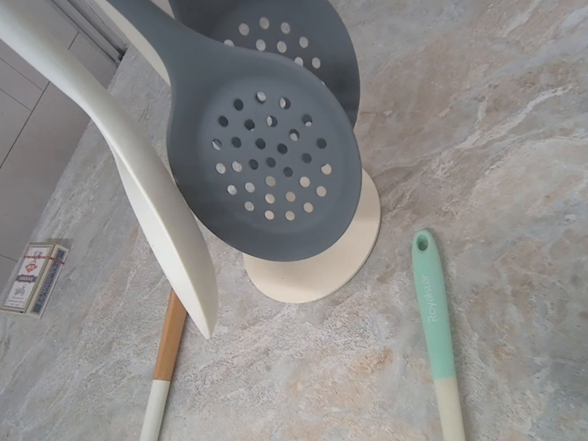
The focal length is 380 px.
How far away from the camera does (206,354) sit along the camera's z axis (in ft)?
1.17

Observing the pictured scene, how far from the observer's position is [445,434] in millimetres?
219

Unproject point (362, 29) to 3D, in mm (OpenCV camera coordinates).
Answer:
(81, -200, 452)

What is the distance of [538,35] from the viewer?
0.33 meters

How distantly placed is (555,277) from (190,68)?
250 millimetres

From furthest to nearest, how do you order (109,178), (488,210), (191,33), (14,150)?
(14,150) > (109,178) > (488,210) > (191,33)

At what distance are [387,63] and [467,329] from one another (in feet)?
0.90

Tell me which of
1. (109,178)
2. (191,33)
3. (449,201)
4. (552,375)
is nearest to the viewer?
(191,33)

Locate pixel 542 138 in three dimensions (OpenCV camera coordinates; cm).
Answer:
(19.5, -5.9, 28.4)

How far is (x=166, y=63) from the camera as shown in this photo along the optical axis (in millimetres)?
195

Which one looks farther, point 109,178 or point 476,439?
point 109,178

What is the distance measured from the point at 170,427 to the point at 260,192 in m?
0.24

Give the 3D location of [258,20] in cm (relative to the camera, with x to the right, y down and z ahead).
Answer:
(-1.8, -10.4, 23.4)

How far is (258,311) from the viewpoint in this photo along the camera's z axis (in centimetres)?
35.0

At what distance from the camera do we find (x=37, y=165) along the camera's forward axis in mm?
694

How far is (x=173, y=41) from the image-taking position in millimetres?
188

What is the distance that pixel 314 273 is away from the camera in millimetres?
334

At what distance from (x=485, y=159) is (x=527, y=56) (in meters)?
0.10

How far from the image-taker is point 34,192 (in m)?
0.69

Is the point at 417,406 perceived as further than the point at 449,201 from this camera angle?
No

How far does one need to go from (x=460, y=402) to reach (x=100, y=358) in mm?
375

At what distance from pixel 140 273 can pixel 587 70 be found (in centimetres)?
47.1
